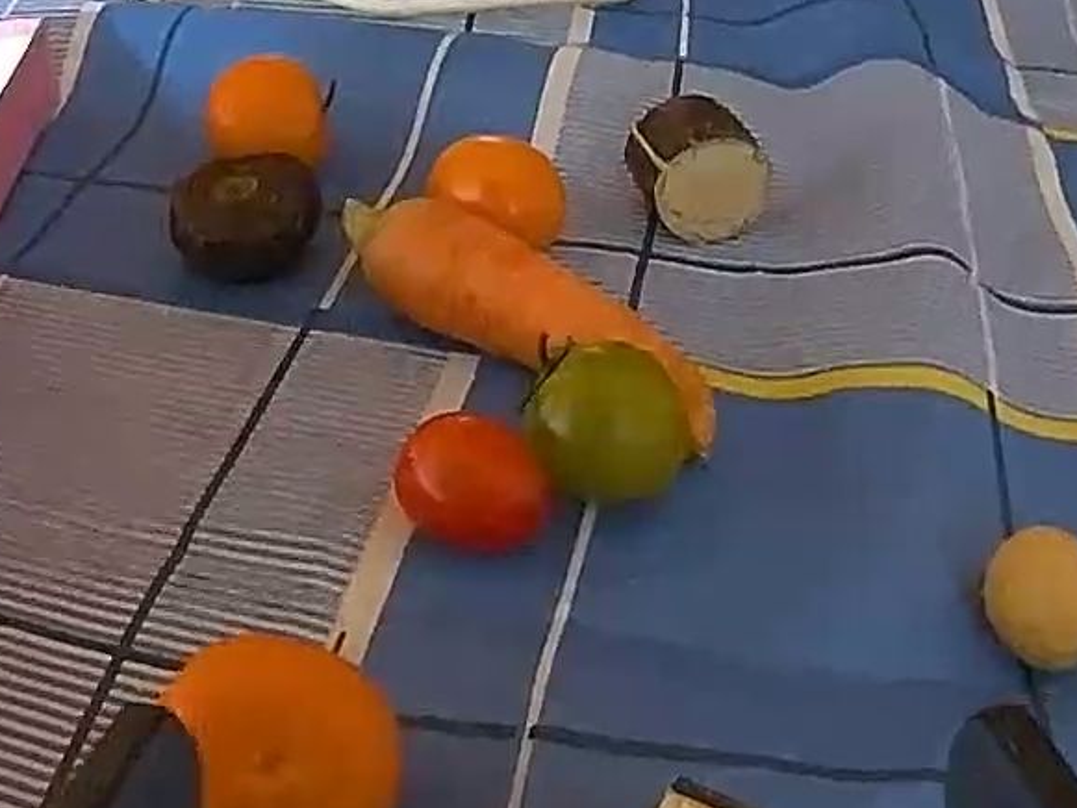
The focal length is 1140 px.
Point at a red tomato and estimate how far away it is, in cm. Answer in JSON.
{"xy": [466, 480], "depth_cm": 21.7}
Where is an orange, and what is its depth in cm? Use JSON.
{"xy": [291, 723], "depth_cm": 16.0}
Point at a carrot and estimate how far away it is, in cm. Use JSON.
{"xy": [466, 280], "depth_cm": 26.0}
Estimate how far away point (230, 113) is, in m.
0.30
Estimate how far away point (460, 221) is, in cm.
26.7
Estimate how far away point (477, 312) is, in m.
0.26
